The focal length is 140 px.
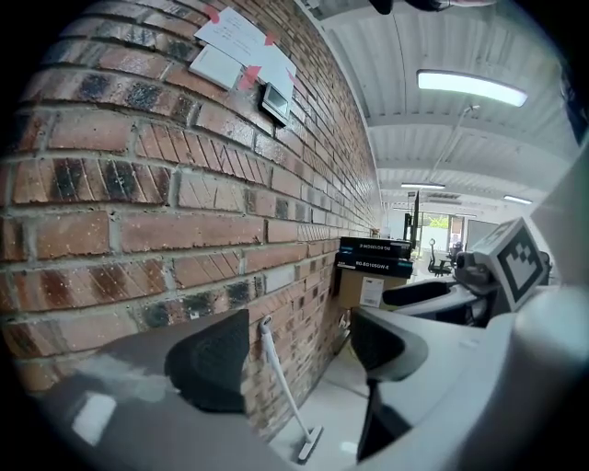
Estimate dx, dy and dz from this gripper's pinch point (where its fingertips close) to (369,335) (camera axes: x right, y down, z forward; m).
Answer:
(0.030, -0.003, -0.049)

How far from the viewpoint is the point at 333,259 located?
67.6cm

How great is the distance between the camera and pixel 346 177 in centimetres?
74.4

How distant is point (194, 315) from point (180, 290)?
0.051m

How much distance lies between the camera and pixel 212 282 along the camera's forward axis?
20.2 cm

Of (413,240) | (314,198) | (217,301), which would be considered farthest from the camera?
(413,240)

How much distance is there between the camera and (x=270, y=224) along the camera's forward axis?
30.0cm

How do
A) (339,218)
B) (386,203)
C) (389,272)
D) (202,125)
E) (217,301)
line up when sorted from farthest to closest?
(386,203) > (339,218) > (389,272) > (217,301) > (202,125)

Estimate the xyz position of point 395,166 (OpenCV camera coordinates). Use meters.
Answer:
(2.123, -1.622, 2.472)

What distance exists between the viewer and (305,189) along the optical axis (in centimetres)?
40.2

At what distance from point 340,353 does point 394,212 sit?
5.095 meters

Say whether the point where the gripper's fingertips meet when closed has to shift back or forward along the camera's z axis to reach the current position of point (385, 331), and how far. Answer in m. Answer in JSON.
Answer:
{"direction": "back", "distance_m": 0.060}

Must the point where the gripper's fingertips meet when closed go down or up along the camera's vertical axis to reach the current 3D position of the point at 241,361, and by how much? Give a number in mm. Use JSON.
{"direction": "down", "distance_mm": 23}

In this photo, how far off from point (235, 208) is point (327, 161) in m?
0.449

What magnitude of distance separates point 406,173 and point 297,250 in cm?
417.8

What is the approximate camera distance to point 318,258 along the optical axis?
1.740 ft

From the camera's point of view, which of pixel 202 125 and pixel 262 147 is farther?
pixel 262 147

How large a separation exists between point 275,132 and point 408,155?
11.040 feet

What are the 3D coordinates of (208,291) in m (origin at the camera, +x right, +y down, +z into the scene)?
(-0.146, 0.084, 0.197)

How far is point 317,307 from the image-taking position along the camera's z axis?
0.568 metres

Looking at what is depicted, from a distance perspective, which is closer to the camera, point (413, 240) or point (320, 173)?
point (320, 173)

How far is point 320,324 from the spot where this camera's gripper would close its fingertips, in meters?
0.657

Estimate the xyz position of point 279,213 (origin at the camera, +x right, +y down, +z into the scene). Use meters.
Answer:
(-0.044, -0.061, 0.321)

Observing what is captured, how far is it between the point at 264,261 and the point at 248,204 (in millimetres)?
127

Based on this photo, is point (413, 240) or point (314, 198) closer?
point (314, 198)

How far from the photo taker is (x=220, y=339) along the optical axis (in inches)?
2.14

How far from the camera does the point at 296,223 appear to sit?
38.5 centimetres
